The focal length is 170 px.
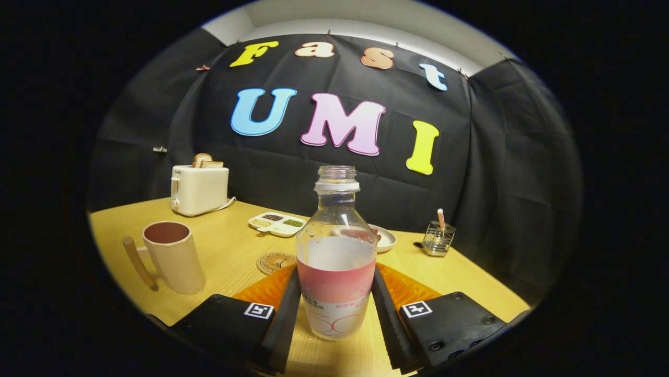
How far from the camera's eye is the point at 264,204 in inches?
27.45

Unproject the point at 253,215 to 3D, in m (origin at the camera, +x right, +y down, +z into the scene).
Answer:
(-0.280, 0.076, 0.508)

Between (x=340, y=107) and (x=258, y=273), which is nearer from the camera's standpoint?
(x=258, y=273)

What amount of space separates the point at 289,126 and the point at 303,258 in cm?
71.2

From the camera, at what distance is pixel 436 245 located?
423 mm

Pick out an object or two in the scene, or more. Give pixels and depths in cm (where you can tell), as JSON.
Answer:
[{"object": "cup", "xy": [174, 256]}, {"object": "coaster", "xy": [274, 262], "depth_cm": 25.7}, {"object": "bottle", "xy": [336, 262], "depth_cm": 9.7}, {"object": "table", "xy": [235, 251], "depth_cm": 26.7}]

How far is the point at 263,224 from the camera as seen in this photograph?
0.436 meters

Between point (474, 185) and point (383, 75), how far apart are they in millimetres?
824

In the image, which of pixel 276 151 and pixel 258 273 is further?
pixel 276 151

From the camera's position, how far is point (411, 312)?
0.060m

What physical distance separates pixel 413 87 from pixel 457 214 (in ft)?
2.710

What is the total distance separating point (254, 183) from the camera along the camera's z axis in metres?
0.684

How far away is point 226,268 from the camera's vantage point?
203 millimetres

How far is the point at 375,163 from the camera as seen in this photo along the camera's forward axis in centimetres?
70.8

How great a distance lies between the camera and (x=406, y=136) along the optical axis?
2.313 feet

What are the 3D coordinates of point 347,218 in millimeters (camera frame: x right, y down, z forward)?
(5, 17, 107)

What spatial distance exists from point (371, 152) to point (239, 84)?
0.854 meters

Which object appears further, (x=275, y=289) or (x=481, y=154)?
(x=481, y=154)
